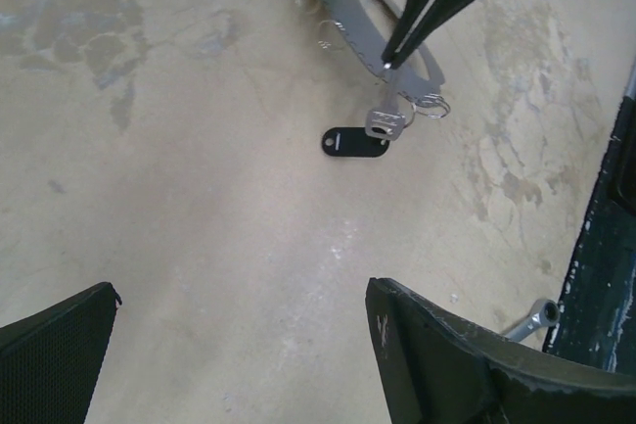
Is the hand placed to the right of the small silver key?
1) No 2) Yes

1

Which horizontal direction in the frame should the gripper slide to line up with the black tag?
1) left 2) right

2

